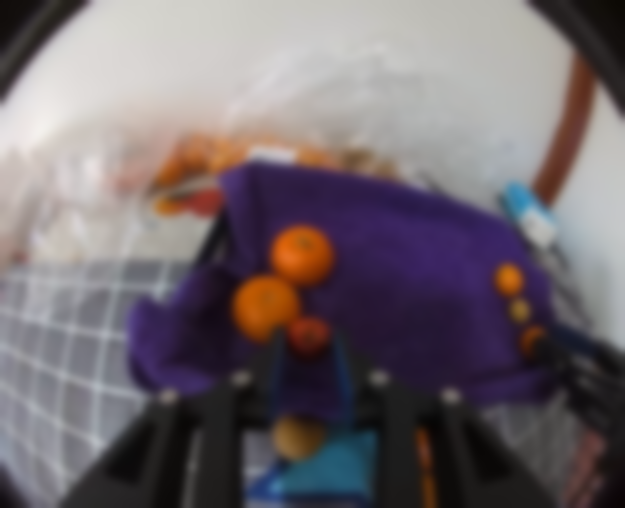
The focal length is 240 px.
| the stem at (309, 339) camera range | 4.4 in |
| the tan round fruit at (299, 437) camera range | 3.7 in |
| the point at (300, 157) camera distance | 9.3 in |
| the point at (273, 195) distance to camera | 8.5 in |
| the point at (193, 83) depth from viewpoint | 9.0 in |
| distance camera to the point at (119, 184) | 6.4 in |
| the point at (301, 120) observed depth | 10.0 in |
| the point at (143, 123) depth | 10.0 in |
